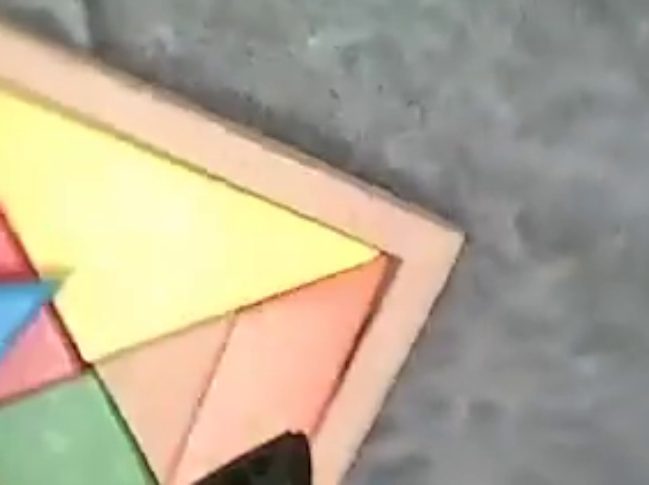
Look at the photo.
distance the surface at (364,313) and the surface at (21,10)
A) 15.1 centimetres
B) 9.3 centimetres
B
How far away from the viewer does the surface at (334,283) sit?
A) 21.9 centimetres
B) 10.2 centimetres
A
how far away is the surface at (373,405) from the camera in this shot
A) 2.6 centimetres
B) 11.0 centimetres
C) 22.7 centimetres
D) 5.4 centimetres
C
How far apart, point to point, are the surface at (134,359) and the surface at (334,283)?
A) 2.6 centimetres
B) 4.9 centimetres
B
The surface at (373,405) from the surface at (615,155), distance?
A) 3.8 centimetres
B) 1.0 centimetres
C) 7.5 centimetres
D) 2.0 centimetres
C
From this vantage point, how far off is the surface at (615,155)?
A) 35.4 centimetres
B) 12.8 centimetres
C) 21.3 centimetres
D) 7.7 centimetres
C
